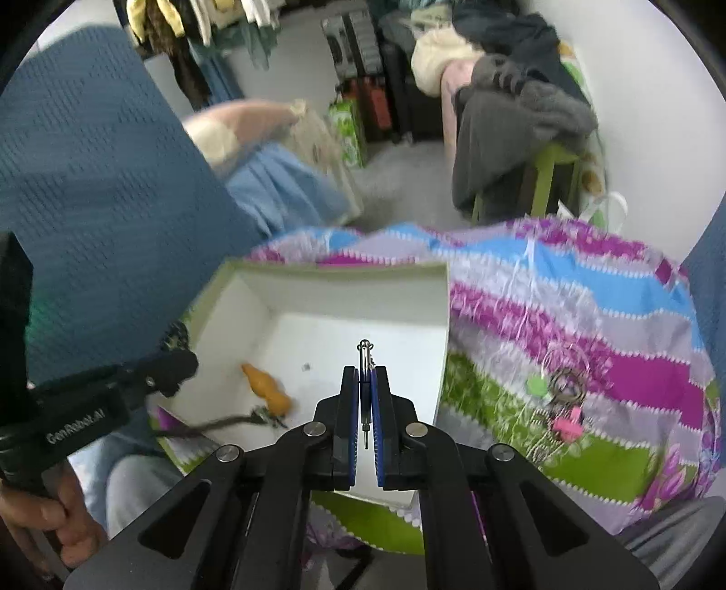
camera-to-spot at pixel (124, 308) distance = 21.3 centimeters
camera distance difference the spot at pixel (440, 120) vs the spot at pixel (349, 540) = 97.2 centimeters
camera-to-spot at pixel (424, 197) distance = 107.5 centimeters
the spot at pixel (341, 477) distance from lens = 6.4 centimeters
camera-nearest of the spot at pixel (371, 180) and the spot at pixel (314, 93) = The spot at pixel (371, 180)
